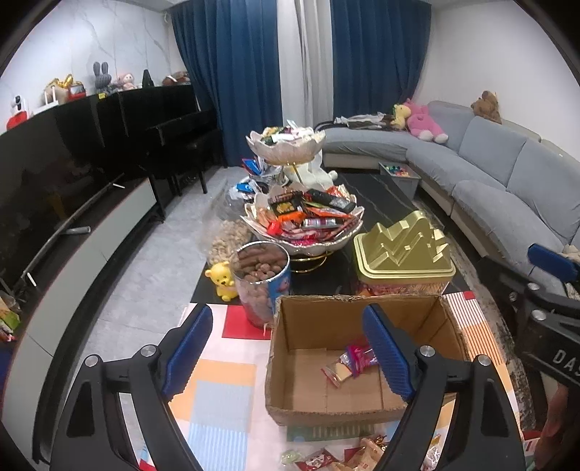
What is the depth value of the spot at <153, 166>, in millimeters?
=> 1431 millimeters
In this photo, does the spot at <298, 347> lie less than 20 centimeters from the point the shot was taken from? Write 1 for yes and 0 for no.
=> 0
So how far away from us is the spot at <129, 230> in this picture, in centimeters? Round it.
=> 115 centimeters
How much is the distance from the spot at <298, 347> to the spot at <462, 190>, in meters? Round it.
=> 1.20 meters
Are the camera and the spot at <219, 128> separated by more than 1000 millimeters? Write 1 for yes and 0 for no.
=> 1
